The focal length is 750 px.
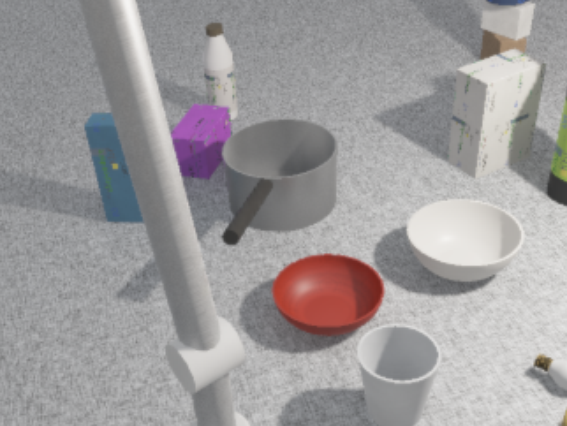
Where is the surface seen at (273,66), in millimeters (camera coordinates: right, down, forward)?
(-22, -301, 1581)

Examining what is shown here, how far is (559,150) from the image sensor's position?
1.107 metres

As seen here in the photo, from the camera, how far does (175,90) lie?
4.993 ft

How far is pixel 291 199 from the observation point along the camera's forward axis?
108.5cm

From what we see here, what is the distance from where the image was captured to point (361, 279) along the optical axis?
98.8 cm

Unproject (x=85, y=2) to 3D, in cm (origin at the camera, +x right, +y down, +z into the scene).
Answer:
(-14.4, -15.3, 54.5)

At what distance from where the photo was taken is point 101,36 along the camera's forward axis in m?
0.554

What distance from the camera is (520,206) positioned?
3.731 feet

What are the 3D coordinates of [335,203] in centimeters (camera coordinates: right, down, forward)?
(7.7, -1.4, 116.6)

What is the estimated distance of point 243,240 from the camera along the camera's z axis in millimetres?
1107

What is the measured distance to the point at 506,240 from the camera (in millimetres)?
1031

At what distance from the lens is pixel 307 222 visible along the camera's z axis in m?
1.119
